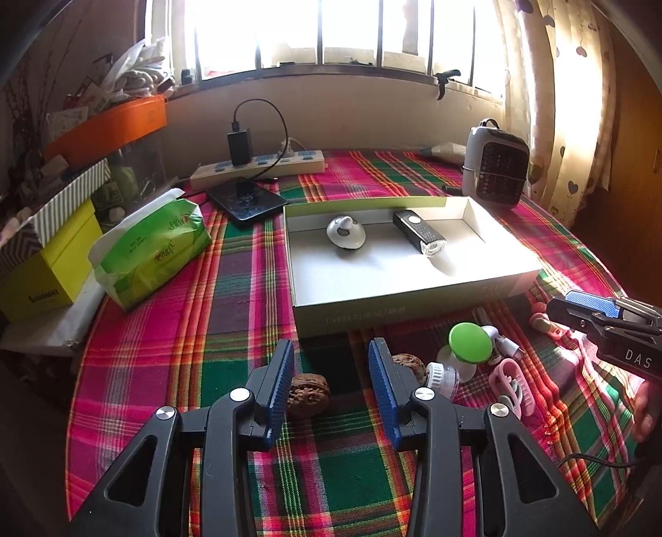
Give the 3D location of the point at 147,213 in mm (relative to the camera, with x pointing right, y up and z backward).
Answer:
(-181, 67, -198)

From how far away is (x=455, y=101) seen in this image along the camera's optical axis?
1.607ft

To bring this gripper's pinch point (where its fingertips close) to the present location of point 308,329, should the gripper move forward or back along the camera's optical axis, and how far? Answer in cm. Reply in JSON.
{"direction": "forward", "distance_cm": 4.7}

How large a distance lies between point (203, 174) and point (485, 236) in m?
0.467

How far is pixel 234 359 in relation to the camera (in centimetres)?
17.2

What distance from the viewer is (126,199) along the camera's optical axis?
0.352 metres

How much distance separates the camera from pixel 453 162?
489 millimetres

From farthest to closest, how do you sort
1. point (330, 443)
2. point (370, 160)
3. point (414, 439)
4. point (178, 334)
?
point (370, 160) → point (178, 334) → point (330, 443) → point (414, 439)

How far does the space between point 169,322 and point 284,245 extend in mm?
142

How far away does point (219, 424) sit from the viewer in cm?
6.2

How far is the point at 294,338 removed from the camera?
0.608 ft

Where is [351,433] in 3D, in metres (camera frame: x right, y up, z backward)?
(0.013, -0.093, -0.135)

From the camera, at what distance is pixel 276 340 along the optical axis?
18.4 centimetres

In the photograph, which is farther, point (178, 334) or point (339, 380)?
point (178, 334)

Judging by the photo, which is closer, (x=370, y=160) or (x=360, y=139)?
(x=370, y=160)

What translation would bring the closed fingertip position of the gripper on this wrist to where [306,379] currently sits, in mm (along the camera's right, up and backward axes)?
(-14, -23, -11)

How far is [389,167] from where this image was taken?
1.536 ft

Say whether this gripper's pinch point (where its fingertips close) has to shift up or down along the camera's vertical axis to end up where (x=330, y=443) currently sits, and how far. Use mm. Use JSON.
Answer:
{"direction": "down", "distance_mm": 63}

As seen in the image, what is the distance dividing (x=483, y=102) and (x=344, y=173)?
0.513m

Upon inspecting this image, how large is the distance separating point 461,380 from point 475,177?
0.309 meters

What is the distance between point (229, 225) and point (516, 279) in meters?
0.330

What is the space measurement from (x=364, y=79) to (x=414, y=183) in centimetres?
30.2

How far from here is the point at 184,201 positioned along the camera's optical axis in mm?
253

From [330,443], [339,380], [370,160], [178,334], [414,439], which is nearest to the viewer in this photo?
[414,439]

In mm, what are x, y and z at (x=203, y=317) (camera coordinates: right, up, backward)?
(-109, -32, -199)

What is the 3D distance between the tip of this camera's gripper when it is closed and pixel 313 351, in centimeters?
5.1

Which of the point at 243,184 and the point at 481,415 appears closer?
the point at 481,415
